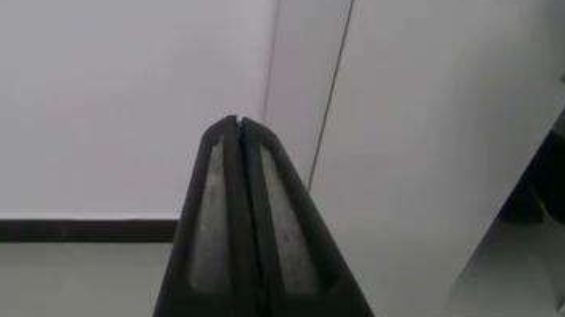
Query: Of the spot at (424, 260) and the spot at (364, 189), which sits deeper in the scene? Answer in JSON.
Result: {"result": "spot at (424, 260)"}
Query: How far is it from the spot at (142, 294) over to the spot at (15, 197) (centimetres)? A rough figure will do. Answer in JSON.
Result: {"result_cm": 32}
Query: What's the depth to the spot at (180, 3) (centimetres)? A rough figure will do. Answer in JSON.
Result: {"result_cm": 74}
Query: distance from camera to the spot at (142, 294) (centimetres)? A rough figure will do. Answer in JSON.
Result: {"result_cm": 101}
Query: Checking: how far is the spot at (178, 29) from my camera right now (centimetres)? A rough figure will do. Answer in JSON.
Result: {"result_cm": 77}
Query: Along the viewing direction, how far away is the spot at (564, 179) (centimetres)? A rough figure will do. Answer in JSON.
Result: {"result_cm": 87}
